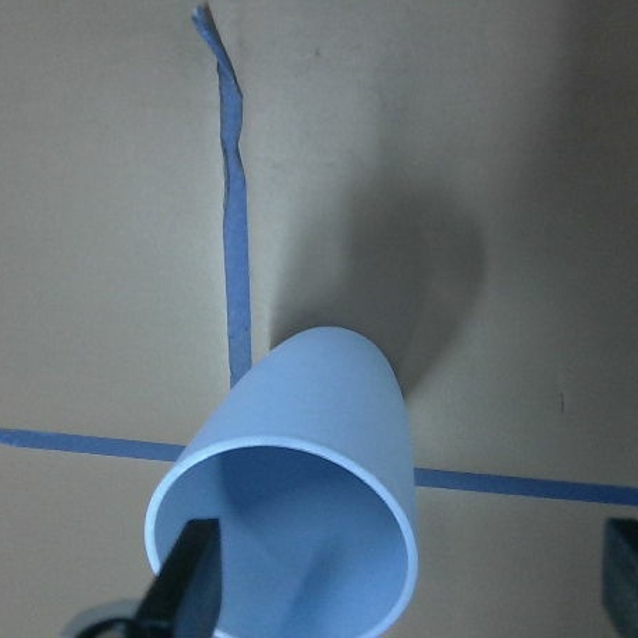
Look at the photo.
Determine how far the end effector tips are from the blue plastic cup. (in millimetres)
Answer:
101 mm.
